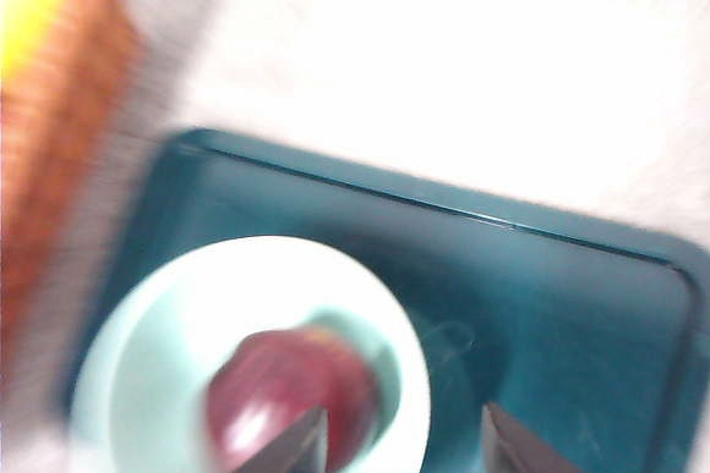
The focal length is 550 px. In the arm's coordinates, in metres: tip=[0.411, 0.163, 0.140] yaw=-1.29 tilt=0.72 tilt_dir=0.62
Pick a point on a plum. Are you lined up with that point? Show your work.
Plum: at (287, 397)
Spot straight below the gripper: (474, 441)
Offset right in the picture: about -0.051 m
Offset up in the picture: about 0.012 m
Picture right, in the arm's axes = (cos(yaw), sin(yaw)) = (cos(-1.29), sin(-1.29)) = (0.277, -0.961)
Picture up, in the arm's axes = (-sin(yaw), cos(yaw)) = (0.961, 0.277)
Move = offset right * picture right + offset up * picture up = -0.051 * (0.277, -0.961) + 0.012 * (0.961, 0.277) = (-0.003, 0.052) m
New position = tip + move = (0.411, 0.163) + (-0.003, 0.052) = (0.408, 0.215) m
Distance to move = sqrt((-0.003)^2 + 0.052^2) = 0.052 m
Lined up (within 0.02 m)? 0.052 >= 0.02, so no
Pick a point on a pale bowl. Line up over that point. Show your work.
Pale bowl: at (148, 367)
Spot straight below the gripper: (474, 441)
Offset right in the picture: about -0.116 m
Offset up in the picture: about 0.025 m
Picture right, in the arm's axes = (cos(yaw), sin(yaw)) = (cos(-1.29), sin(-1.29)) = (0.277, -0.961)
Picture up, in the arm's axes = (-sin(yaw), cos(yaw)) = (0.961, 0.277)
Move = offset right * picture right + offset up * picture up = -0.116 * (0.277, -0.961) + 0.025 * (0.961, 0.277) = (-0.008, 0.118) m
New position = tip + move = (0.411, 0.163) + (-0.008, 0.118) = (0.403, 0.281) m
Distance to move = sqrt((-0.008)^2 + 0.118^2) = 0.118 m
Lined up before the move (within 0.02 m)? 0.118 >= 0.02, so no
